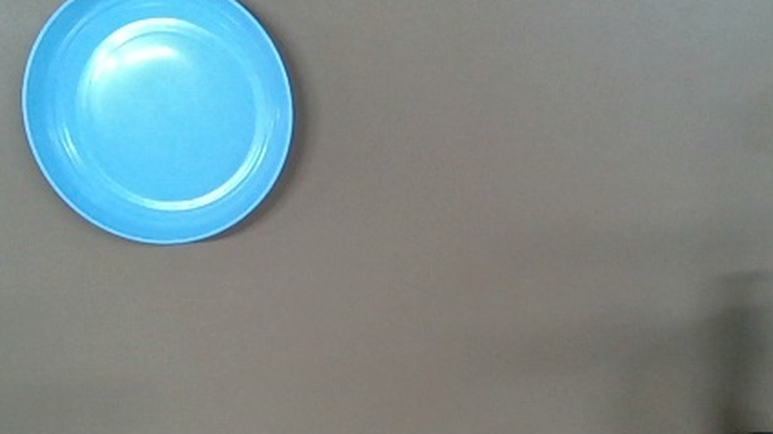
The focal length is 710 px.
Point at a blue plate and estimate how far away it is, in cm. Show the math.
Location: (155, 99)
Endpoints: (59, 9), (255, 205)
Apparent size = sqrt((255 - 59)^2 + (205 - 9)^2) = 277 px
True size ≈ 20.1 cm
Distance from the camera = focal length * true size / apparent size = 710 * 20.1 / 277 = 51.5 cm
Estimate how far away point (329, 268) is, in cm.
57.6
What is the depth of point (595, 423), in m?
0.612
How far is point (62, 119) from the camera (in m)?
0.538
